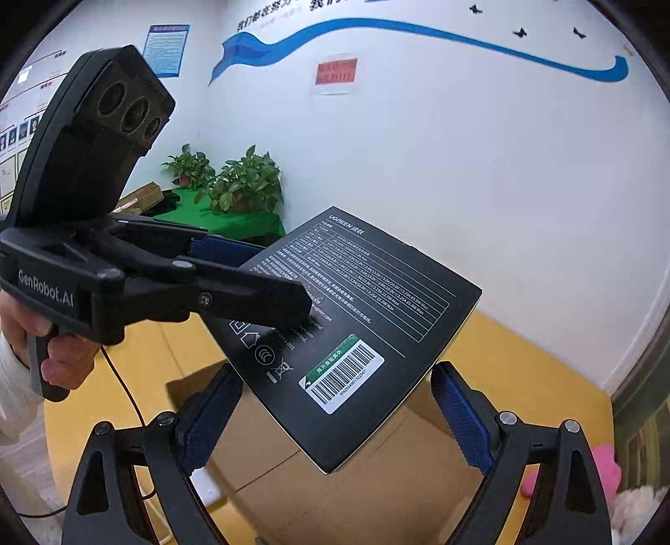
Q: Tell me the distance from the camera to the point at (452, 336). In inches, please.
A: 4 in
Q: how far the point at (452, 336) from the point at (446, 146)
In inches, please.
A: 32 in
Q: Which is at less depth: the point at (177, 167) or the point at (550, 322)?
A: The point at (550, 322)
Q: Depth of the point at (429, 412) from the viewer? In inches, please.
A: 17 in
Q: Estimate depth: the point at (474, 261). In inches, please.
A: 29 in
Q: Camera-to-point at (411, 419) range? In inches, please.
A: 17 in
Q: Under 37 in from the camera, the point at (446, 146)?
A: Yep
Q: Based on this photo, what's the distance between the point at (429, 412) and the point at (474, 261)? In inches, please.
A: 21 in
